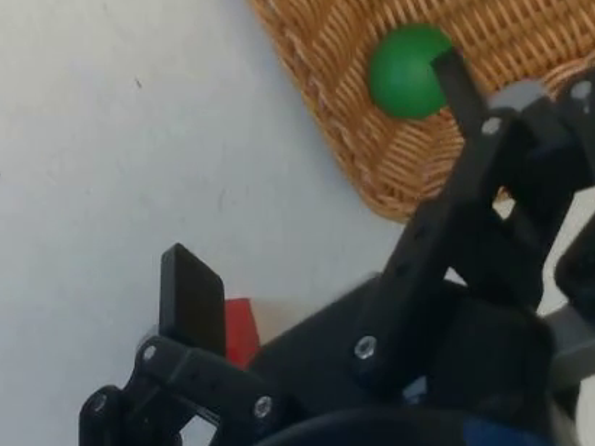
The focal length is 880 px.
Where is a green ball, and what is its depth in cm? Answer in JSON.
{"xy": [406, 90], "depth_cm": 42.1}
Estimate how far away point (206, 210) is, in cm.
53.5
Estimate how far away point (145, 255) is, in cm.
56.2
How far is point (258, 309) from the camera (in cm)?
57.2
